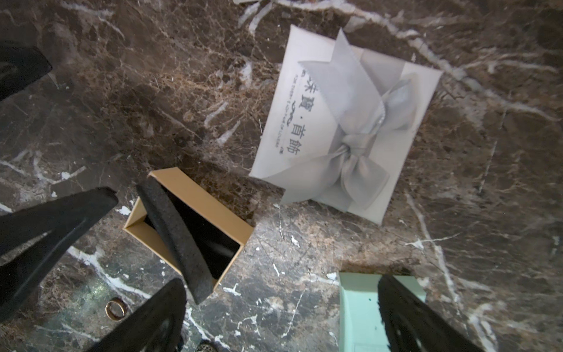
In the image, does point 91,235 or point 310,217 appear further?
point 91,235

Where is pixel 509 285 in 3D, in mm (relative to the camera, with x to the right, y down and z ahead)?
(151, 68, 129)

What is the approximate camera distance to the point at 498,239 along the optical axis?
12.7 centimetres

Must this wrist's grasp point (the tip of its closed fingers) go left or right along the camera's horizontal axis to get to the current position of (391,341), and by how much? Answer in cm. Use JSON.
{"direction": "right", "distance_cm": 4.7}

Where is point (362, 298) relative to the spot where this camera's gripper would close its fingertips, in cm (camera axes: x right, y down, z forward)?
(5.3, 2.4, 3.3)

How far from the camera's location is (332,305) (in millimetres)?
151

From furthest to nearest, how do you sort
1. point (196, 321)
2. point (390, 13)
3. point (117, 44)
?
point (196, 321) > point (117, 44) > point (390, 13)

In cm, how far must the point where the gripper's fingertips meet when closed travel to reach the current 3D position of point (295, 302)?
7.5

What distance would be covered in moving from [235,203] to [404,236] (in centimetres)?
12.3

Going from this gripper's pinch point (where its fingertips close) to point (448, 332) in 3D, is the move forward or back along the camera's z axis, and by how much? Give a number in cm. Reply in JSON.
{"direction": "back", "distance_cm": 3.4}

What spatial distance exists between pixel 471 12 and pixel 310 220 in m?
0.15

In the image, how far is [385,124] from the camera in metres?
0.09

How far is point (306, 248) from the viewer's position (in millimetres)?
148

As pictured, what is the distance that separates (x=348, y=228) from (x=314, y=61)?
0.10 m

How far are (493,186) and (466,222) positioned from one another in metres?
0.03

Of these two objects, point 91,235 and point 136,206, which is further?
point 91,235

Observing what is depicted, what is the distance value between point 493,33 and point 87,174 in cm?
30.5

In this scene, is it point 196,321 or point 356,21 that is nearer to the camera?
point 356,21

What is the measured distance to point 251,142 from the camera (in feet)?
0.47

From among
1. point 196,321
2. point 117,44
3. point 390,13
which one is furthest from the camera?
point 196,321

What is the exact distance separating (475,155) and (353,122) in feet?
0.30

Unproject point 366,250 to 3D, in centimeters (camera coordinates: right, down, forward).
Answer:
(6.2, 5.1, 14.1)

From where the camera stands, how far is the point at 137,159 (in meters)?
0.16

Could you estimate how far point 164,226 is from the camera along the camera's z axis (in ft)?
0.36

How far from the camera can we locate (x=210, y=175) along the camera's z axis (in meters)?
0.15

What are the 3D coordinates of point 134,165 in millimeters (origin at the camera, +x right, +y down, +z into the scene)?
(-120, -7, 162)

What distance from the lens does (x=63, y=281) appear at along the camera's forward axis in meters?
0.19
